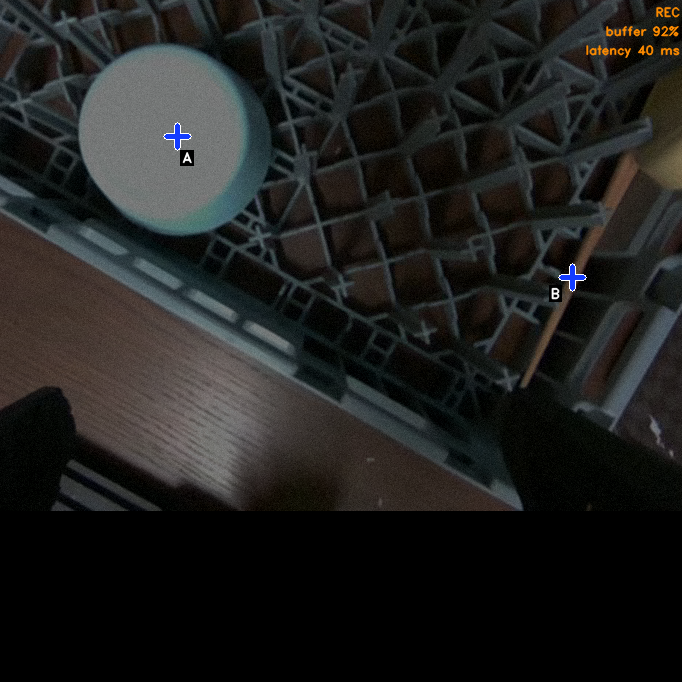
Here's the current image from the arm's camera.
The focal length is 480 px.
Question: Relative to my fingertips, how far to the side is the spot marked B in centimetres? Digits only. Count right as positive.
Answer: +20.5

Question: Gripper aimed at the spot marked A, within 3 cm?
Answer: no

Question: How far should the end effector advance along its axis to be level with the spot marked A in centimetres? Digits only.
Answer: 19.6

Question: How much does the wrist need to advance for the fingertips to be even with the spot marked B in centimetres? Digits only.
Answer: 21.9

